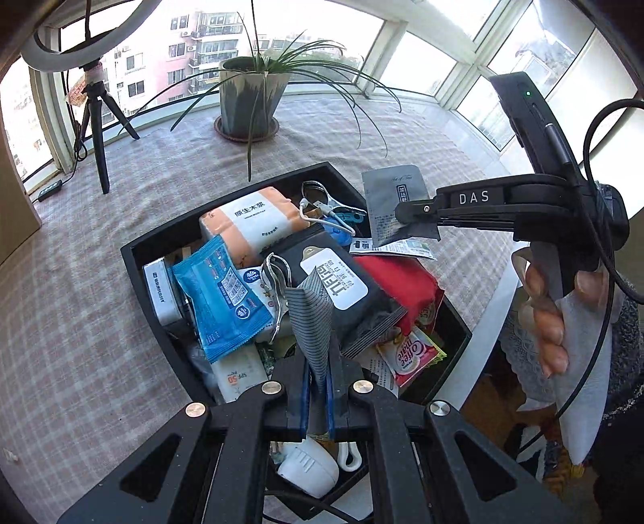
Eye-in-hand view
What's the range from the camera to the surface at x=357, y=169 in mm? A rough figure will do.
424
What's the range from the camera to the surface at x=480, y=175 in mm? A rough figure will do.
649
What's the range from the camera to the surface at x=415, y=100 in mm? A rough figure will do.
785
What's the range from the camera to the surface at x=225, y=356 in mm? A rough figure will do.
183
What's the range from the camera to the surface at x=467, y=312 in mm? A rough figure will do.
362
